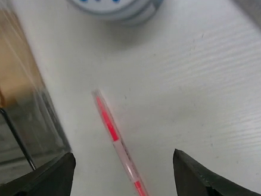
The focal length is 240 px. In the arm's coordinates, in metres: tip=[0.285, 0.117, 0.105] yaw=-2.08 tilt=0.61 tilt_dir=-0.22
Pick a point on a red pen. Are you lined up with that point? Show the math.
Red pen: at (122, 151)
Spot straight below the gripper: (143, 122)
Error right in the picture ≈ -0.022 m
Error up in the picture ≈ -0.032 m
Picture right, in the arm's axes = (cos(yaw), sin(yaw)) = (cos(-2.08), sin(-2.08)) = (-0.487, -0.873)
Picture up, in the arm's axes = (-sin(yaw), cos(yaw)) = (0.873, -0.487)
Move = error right × picture right + error up × picture up = -0.022 × (-0.487, -0.873) + (-0.032) × (0.873, -0.487) = (-0.017, 0.035) m
Target = tip + move = (0.285, 0.117) + (-0.017, 0.035) = (0.268, 0.152) m
Length of the move = √((-0.017)² + 0.035²) = 0.039 m
Lined up (within 0.02 m)? 0.039 ≥ 0.02, so no
